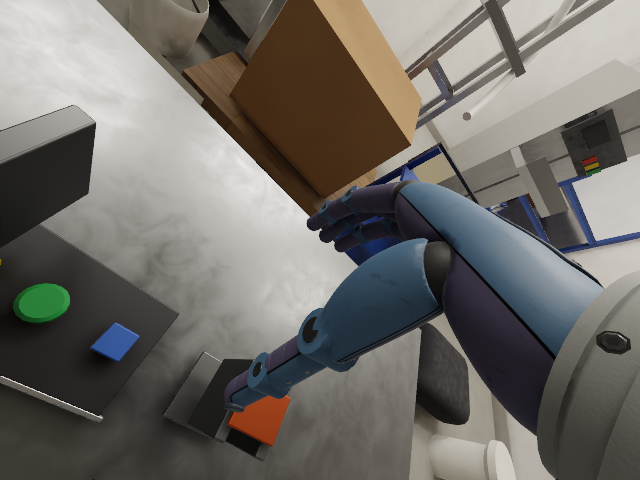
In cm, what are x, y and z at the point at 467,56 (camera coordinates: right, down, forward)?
(248.6, -309.2, 425.3)

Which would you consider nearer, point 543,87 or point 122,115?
point 122,115

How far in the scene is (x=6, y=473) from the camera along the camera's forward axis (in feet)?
0.800

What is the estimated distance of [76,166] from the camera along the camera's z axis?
0.223 metres

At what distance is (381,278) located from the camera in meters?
0.086

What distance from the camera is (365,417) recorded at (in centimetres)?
56.6

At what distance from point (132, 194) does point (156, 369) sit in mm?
260

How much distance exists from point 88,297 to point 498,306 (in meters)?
0.401

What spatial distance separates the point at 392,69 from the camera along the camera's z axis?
1.618m

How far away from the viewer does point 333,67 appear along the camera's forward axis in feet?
4.167

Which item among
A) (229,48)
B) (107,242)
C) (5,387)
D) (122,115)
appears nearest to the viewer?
(5,387)

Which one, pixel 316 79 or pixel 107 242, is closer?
pixel 107 242

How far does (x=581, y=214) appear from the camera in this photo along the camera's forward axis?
3300 mm

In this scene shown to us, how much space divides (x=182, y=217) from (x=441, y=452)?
2592 millimetres

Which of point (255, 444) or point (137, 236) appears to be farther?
point (137, 236)

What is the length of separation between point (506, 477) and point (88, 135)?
2.758m

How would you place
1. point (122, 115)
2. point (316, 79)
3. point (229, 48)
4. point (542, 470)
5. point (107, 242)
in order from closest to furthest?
point (107, 242), point (122, 115), point (316, 79), point (229, 48), point (542, 470)

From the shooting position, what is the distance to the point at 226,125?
1.560 m

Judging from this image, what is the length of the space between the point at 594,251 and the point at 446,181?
280.1 centimetres

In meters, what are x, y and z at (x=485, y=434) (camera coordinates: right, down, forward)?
(1.819, 2.137, 2.773)

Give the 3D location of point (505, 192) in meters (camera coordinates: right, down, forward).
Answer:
(1.837, -0.471, 2.500)

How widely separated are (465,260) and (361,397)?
61.7 centimetres

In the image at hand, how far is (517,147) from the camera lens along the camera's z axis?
7.094ft
